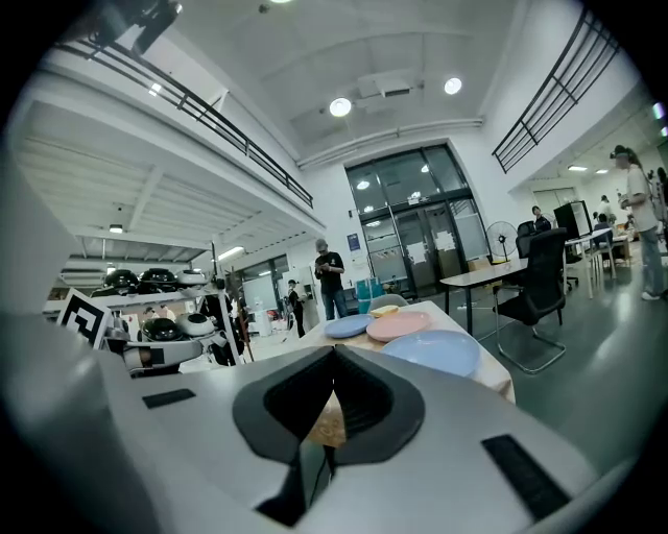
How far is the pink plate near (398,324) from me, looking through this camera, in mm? about 597 mm
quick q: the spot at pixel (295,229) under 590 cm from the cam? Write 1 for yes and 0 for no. 1
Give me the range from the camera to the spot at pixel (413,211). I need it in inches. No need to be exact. about 157 in
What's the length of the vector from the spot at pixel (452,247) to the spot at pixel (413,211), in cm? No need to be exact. about 145 cm
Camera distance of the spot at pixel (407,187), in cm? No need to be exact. about 406 cm
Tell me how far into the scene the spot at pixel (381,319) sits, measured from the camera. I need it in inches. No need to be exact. about 26 in
